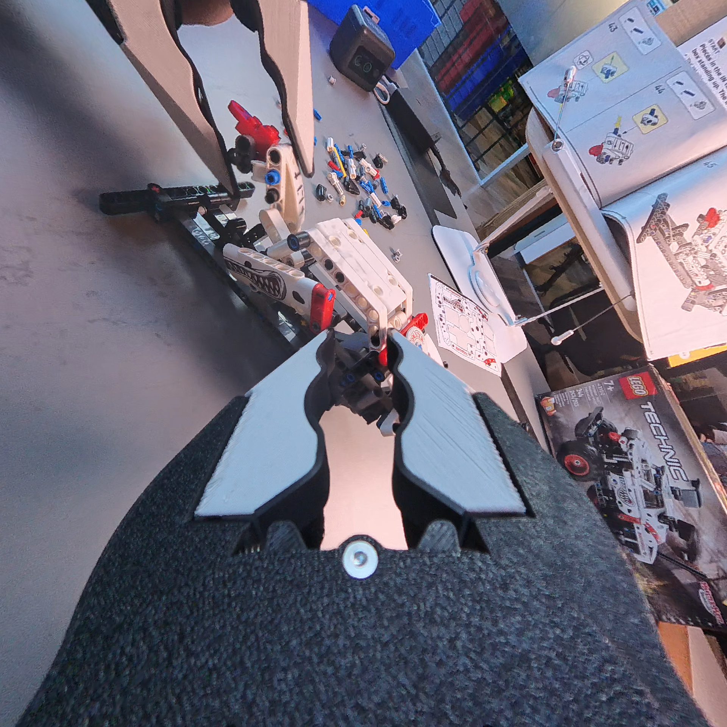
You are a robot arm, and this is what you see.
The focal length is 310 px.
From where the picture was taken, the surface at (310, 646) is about 4.2 centimeters away.
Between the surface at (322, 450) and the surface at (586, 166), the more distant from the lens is the surface at (586, 166).
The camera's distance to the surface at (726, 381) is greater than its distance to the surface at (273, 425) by 250.8 centimeters.
